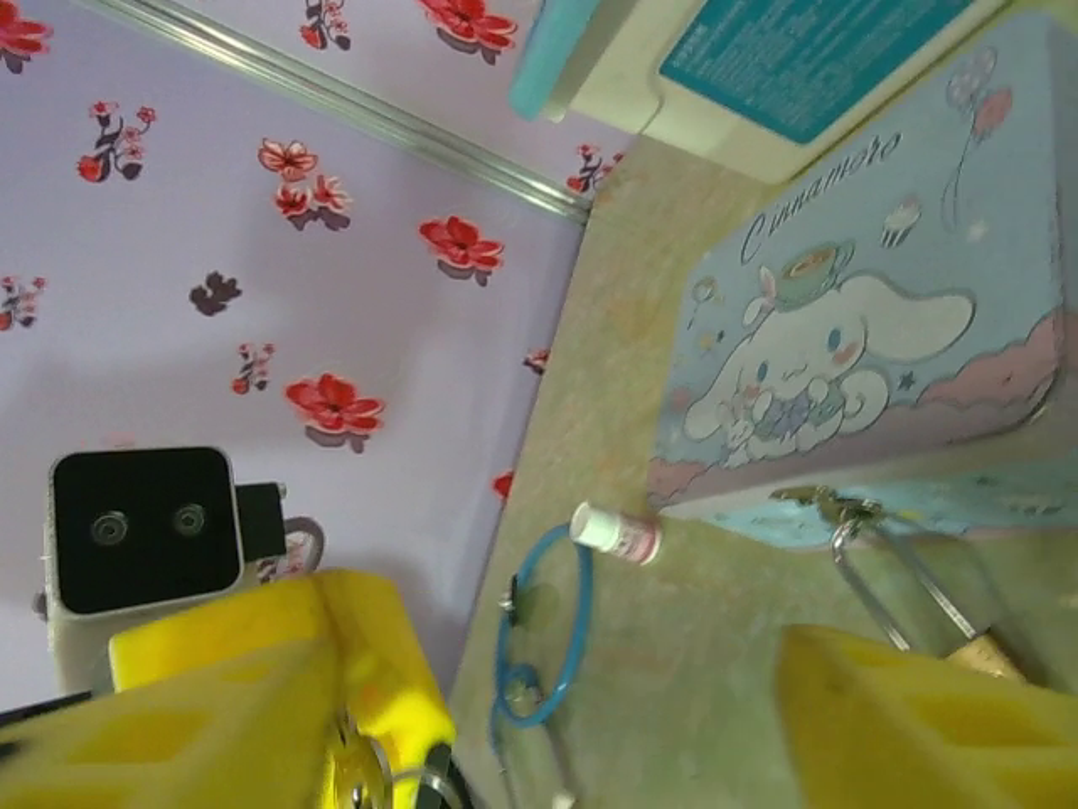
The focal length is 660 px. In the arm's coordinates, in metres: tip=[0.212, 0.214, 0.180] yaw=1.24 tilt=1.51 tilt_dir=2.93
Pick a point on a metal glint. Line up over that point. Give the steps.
Metal glint: pixel (351, 762)
Going straight down, the gripper lands at: (1034, 805)
Gap right in the image ~ -0.033 m
Gap up in the image ~ -0.004 m
Image right, in the arm's axes = (cos(yaw), sin(yaw)) = (cos(1.24), sin(1.24)) = (0.325, 0.946)
Image up, in the arm's axes = (-sin(yaw), cos(yaw)) = (-0.946, 0.325)
Move = gap right * image right + gap up * image up = -0.033 * (0.325, 0.946) + (-0.004) * (-0.946, 0.325) = (-0.007, -0.033) m
New position = tip + move = (0.212, 0.214) + (-0.007, -0.033) = (0.205, 0.181) m
Length of the move = sqrt((-0.007)**2 + (-0.033)**2) = 0.034 m
Lined up to begin with (within 0.02 m)? 0.034 >= 0.02, so no
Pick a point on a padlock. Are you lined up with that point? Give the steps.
Padlock: pixel (982, 654)
Going straight down, the gripper lands at: (1034, 805)
Gap right in the image ~ -0.024 m
Gap up in the image ~ 0.067 m
Image right, in the arm's axes = (cos(yaw), sin(yaw)) = (cos(1.24), sin(1.24)) = (0.325, 0.946)
Image up, in the arm's axes = (-sin(yaw), cos(yaw)) = (-0.946, 0.325)
Move = gap right * image right + gap up * image up = -0.024 * (0.325, 0.946) + 0.067 * (-0.946, 0.325) = (-0.071, -0.001) m
New position = tip + move = (0.212, 0.214) + (-0.071, -0.001) = (0.141, 0.213) m
Length of the move = sqrt((-0.071)**2 + (-0.001)**2) = 0.071 m
Lined up (within 0.02 m)? 0.071 >= 0.02, so no
